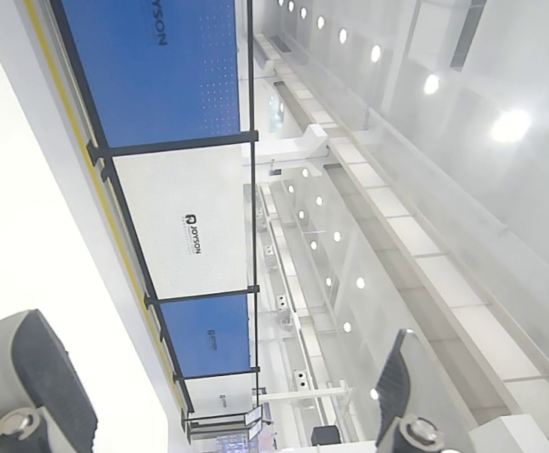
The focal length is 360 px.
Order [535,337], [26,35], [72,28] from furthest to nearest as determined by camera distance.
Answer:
1. [535,337]
2. [72,28]
3. [26,35]

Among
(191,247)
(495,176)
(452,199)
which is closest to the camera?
(191,247)

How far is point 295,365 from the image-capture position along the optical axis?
597.8 centimetres

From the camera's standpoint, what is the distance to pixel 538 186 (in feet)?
12.099

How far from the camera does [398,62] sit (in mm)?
5602

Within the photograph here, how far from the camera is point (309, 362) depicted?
5.988m

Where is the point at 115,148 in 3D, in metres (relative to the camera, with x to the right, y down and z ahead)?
(-1.011, -0.488, 2.217)

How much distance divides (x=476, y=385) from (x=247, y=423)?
103.38 inches

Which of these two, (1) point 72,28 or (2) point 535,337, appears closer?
(1) point 72,28

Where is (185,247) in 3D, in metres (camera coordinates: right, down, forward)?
(-0.652, 0.150, 2.467)

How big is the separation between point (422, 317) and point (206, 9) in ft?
13.503

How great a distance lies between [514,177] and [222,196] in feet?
10.235

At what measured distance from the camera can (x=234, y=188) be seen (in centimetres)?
232.7

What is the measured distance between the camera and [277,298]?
22.236ft

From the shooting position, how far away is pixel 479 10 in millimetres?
4540

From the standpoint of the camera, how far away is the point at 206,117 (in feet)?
7.702

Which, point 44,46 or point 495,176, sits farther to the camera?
point 495,176

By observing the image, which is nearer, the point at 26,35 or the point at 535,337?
the point at 26,35

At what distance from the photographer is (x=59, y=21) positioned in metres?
1.937

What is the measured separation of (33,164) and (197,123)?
2054 millimetres

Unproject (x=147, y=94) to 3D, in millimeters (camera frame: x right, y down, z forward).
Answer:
(-778, -779, 2215)

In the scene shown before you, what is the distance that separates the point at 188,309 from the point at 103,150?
1337mm

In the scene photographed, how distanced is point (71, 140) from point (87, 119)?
335 mm
